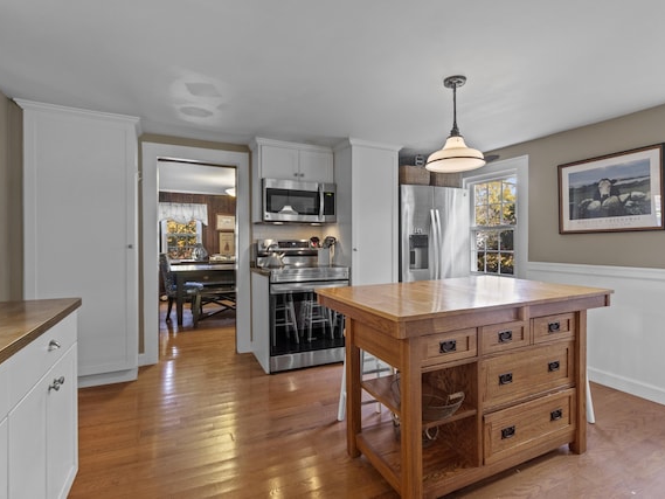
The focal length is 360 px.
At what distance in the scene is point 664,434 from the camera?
214 cm

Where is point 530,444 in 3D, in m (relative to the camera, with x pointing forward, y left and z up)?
(1.77, -1.00, -0.99)

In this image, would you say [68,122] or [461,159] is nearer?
[461,159]

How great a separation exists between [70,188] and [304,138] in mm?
2015

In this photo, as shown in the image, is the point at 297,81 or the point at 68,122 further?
the point at 68,122

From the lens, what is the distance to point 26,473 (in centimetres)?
117

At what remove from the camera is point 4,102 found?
2.58m

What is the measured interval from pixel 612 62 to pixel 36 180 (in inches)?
156

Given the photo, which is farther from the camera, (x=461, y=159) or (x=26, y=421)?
(x=461, y=159)

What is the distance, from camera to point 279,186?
142 inches

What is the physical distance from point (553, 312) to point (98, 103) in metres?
3.34

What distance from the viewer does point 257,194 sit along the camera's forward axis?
12.0 ft

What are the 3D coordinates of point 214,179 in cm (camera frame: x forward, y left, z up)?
(636, 207, 124)

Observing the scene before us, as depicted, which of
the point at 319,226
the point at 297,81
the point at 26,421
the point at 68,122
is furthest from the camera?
the point at 319,226

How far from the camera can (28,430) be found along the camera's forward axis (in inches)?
47.0

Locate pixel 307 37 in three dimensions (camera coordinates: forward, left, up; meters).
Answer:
(1.83, 0.12, 1.08)

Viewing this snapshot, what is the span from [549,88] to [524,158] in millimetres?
1338

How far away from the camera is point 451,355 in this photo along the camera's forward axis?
158cm

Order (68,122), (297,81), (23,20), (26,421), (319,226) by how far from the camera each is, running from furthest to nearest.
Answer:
(319,226)
(68,122)
(297,81)
(23,20)
(26,421)

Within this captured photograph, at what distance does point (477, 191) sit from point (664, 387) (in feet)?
8.25

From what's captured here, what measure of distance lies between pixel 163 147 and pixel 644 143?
4.13 m

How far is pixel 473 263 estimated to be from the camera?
4.30m

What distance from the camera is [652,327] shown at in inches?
104
